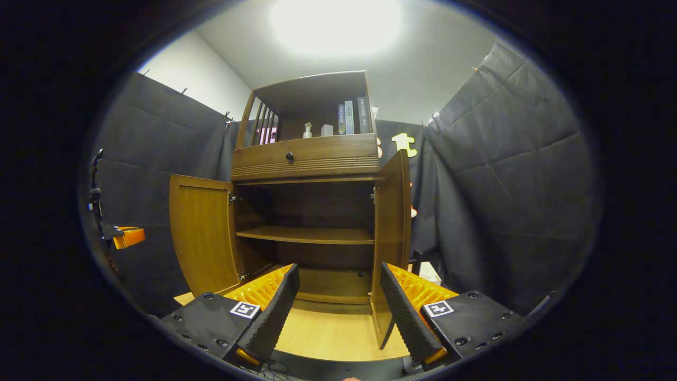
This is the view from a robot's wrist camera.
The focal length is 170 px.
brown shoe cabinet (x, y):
(307,159)
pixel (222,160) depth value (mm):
1220
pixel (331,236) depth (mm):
573
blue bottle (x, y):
blue bottle not visible
